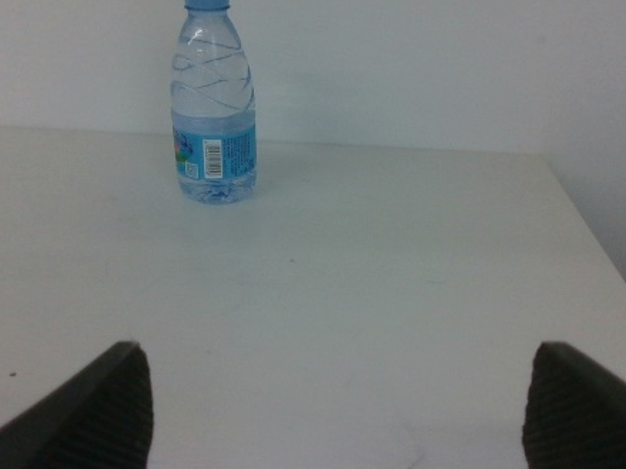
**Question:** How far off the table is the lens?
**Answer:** 24cm

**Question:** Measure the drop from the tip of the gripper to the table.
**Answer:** 16cm

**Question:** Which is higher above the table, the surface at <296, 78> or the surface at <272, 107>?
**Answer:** The surface at <296, 78>

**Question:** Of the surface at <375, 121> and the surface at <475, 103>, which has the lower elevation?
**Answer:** The surface at <375, 121>

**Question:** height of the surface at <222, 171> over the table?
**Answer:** 3cm

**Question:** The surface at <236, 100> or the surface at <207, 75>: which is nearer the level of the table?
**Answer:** The surface at <236, 100>

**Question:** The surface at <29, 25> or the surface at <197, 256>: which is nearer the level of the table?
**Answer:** The surface at <197, 256>

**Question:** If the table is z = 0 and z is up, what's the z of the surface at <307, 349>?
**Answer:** 0cm

